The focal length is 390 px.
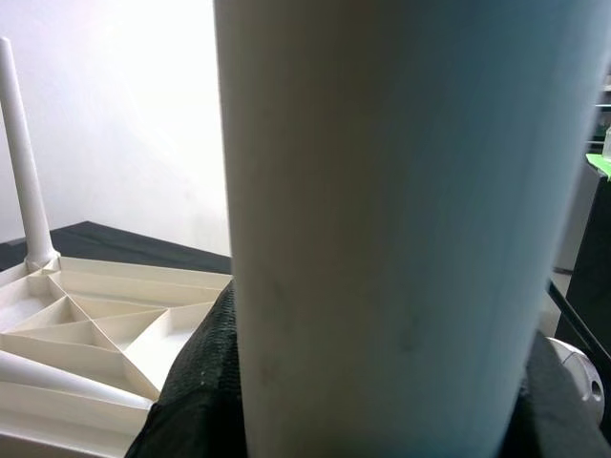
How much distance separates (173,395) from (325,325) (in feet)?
0.095

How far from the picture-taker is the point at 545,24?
4.2 cm

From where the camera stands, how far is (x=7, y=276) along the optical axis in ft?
1.427

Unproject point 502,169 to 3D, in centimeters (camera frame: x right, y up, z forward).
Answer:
(2.3, 0.7, 4.7)

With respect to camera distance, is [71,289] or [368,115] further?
[71,289]

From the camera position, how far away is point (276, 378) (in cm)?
6.1

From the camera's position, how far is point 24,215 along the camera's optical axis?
443mm

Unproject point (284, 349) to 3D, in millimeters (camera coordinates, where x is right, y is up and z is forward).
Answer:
(-4, -19, 59)

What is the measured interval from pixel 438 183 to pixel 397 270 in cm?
1.2

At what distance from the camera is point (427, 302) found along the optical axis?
0.169 ft

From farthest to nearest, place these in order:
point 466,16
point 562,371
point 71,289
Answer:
1. point 71,289
2. point 562,371
3. point 466,16

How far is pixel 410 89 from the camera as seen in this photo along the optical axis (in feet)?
0.141

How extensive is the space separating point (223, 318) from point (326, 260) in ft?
0.113

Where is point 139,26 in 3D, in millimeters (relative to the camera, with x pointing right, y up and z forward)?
(-387, 449, 866)

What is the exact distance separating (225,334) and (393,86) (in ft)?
0.171

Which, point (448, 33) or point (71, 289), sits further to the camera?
point (71, 289)

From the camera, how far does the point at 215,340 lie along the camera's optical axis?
0.070 m

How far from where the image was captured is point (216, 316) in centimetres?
7.7

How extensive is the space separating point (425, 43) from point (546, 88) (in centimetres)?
1.6

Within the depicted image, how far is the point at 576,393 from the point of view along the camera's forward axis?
0.066 meters

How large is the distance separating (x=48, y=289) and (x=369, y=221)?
527 mm

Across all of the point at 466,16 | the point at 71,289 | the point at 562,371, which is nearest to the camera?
the point at 466,16

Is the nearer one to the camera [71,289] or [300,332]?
[300,332]
